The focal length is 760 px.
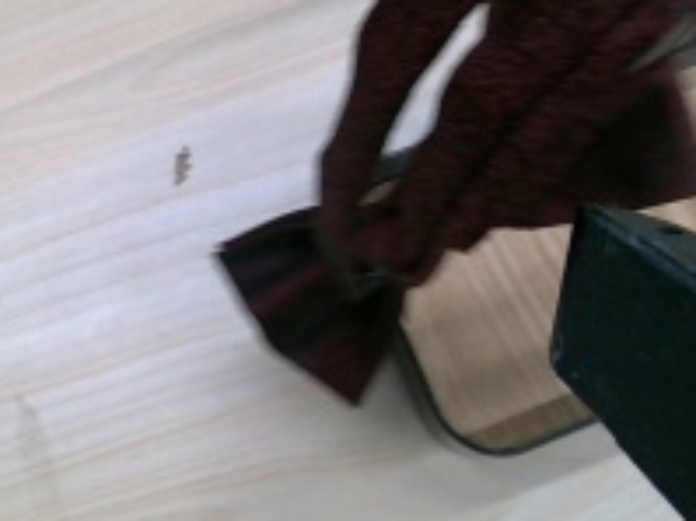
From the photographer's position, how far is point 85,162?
0.277 metres

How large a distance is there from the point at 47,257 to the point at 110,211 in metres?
0.029

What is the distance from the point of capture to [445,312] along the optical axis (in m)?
0.257

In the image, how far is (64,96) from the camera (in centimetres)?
28.5

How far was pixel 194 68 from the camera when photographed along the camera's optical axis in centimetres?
29.1

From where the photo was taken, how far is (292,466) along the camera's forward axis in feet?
0.820

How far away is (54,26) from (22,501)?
0.186m

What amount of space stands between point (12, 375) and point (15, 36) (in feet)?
0.461

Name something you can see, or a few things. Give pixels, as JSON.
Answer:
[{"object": "dark red bow tie", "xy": [505, 89]}]

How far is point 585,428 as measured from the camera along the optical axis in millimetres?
260

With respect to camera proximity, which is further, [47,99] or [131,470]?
[47,99]

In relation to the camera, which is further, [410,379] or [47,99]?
[47,99]

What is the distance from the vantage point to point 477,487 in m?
0.252

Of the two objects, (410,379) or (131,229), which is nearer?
(410,379)

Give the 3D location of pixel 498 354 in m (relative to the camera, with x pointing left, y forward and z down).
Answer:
(-0.046, 0.255, 0.030)

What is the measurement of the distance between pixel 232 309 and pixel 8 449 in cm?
9.1

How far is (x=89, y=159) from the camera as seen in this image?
278mm

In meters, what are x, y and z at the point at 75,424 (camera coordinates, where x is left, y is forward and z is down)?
(0.093, 0.249, 0.057)
